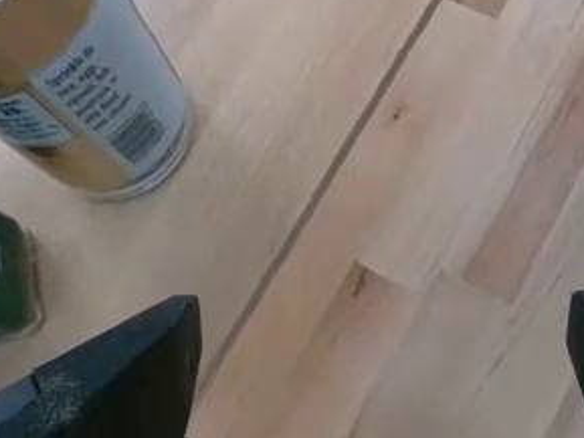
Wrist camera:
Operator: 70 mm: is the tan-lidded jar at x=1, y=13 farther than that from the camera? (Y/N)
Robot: Y
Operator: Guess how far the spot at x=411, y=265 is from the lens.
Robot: Somewhere near 36.9 cm.
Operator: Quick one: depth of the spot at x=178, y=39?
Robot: Its depth is about 26.3 cm.
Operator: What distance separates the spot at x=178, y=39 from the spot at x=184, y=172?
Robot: It comes to 5.8 cm.
